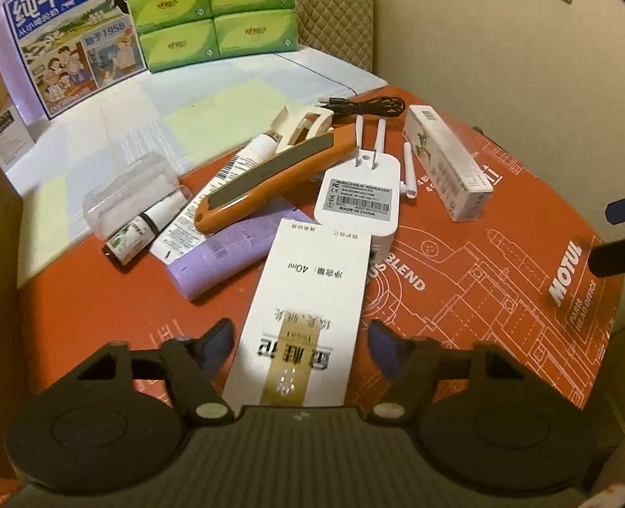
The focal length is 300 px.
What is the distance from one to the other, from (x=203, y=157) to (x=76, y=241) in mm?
154

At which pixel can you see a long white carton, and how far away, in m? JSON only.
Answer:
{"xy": [447, 159], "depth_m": 0.227}

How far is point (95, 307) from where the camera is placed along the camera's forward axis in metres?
0.191

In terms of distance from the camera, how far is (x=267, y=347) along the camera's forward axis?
144 mm

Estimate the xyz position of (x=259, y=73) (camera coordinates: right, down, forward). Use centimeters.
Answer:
(-7.7, -26.7, 38.6)

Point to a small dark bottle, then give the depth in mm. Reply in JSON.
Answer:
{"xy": [130, 240], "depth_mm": 202}

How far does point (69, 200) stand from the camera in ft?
0.827

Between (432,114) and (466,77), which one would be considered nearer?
(432,114)

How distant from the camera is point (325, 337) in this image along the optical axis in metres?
0.148

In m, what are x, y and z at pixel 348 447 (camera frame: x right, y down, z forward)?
(0.007, 0.038, 0.050)

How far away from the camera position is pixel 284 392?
0.131 meters

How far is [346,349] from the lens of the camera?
145mm

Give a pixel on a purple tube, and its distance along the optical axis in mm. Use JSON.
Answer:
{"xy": [227, 257], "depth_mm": 193}

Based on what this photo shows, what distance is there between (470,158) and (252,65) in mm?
362

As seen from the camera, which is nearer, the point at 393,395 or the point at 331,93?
the point at 393,395

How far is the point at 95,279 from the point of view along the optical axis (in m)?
0.204

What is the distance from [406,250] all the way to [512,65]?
28.28 inches

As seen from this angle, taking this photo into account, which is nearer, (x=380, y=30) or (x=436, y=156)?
(x=436, y=156)

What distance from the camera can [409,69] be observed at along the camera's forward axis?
783 millimetres

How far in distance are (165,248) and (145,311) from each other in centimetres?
5.3
